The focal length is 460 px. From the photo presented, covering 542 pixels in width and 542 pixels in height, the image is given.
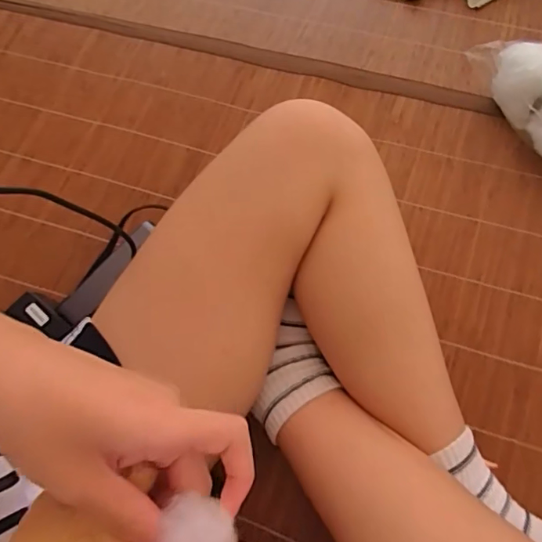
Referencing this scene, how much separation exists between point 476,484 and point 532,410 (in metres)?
0.105

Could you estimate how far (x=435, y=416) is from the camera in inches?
16.50

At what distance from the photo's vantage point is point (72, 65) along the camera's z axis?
0.647m

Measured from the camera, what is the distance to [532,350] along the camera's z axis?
0.473 m

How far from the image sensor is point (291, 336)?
0.492 m

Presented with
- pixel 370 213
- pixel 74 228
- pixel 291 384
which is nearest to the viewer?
pixel 370 213

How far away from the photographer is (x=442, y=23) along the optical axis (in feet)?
1.932

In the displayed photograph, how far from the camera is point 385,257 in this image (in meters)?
0.423

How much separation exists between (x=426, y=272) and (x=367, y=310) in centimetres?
12.3

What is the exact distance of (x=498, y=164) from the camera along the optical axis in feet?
1.681

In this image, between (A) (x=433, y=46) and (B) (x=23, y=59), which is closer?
(A) (x=433, y=46)

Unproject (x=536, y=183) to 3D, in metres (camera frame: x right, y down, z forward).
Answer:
(0.310, -0.100, 0.496)

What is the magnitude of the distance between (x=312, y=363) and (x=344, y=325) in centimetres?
6.2

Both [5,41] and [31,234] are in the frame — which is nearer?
[31,234]

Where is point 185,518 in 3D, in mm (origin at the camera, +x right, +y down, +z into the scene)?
(-37, 113, 245)

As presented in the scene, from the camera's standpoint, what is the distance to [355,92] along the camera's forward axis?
1.876 ft

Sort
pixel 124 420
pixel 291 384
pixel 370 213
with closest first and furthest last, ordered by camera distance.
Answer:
pixel 124 420 → pixel 370 213 → pixel 291 384

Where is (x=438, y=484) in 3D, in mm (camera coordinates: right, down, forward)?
(136, 168, 385)

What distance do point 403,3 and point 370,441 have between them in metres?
0.570

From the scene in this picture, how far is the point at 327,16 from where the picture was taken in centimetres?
61.8

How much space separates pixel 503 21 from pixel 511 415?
1.695 feet

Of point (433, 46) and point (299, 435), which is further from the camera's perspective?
point (433, 46)

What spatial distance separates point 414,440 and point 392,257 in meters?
0.162
